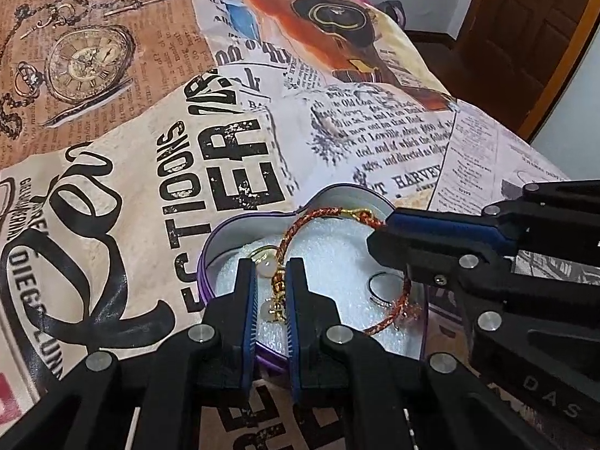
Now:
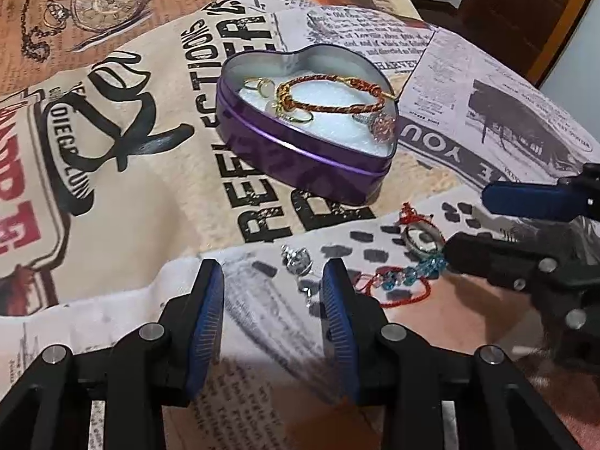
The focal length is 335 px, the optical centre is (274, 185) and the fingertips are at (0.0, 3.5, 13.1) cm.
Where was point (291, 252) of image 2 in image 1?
out of view
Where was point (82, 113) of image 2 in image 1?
[45, 256]
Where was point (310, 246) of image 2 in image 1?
out of view
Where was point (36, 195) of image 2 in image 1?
[8, 368]
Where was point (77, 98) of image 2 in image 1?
[38, 236]
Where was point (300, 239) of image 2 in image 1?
out of view
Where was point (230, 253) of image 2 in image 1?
out of view
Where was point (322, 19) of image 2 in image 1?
[329, 114]
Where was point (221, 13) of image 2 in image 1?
[206, 109]
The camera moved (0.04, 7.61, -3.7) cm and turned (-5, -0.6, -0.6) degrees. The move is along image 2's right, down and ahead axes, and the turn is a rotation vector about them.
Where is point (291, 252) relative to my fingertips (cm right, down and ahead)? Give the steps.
Same point in image 1: out of view, so can't triangulate
Estimated depth ≈ 14.0 cm
Right of the camera = (x − centre x) × depth / focal length = (291 − 274) × 14.0 / 335 = 0.7 cm
Down from the camera = (y − centre y) × depth / focal length = (252 − 185) × 14.0 / 335 = 2.8 cm
From the fingertips = (right, down, depth) − fingertips = (0.7, 2.8, 14.0) − (0.0, 3.5, 13.1) = (0.7, -0.7, 0.9) cm
Between the fingers? maybe
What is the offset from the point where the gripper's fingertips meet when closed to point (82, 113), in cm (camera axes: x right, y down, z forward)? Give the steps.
Same point in image 1: (45, 256)
Lens distortion: too large to triangulate
Estimated depth ≈ 20.0 cm
Right of the camera ≈ -13.2 cm
Down from the camera ≈ -4.9 cm
From the fingertips = (right, down, depth) − fingertips = (-13.2, -4.9, 20.0) − (0.0, 3.5, 13.1) = (-13.2, -8.4, 6.9) cm
Between the fingers? no
